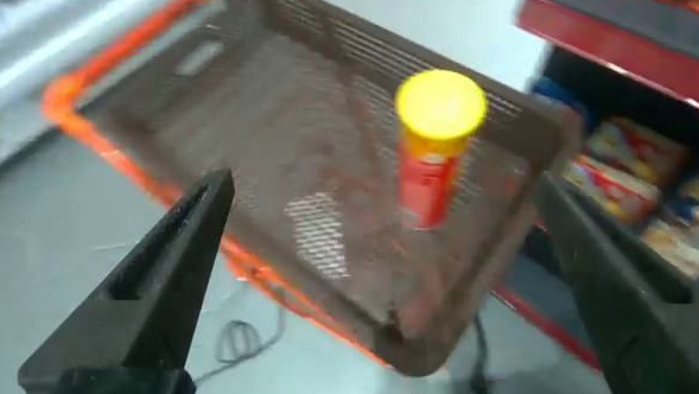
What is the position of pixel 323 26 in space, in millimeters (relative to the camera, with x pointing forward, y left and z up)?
(631, 41, 272)

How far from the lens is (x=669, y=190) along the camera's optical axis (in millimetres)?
735

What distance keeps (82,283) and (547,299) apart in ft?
5.089

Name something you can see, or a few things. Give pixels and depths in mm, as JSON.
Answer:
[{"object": "can", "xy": [434, 147], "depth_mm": 357}, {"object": "basket", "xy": [330, 46], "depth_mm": 647}]

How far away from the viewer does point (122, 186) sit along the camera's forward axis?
1.533 metres

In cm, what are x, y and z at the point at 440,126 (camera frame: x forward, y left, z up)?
(34.4, -8.0, 6.2)

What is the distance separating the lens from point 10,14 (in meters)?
1.258

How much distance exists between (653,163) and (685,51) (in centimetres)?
37.9

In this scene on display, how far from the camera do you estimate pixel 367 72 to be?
24.64 inches

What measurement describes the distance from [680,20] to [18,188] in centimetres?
210.6

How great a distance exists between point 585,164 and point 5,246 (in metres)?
1.965

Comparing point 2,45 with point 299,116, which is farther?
point 2,45

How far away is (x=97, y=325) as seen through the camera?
0.074 meters

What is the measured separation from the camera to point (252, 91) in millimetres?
638

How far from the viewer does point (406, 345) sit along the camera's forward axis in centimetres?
44.0

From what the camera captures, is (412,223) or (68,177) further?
(68,177)

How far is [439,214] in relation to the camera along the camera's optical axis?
49.9 centimetres

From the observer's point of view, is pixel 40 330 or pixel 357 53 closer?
pixel 357 53
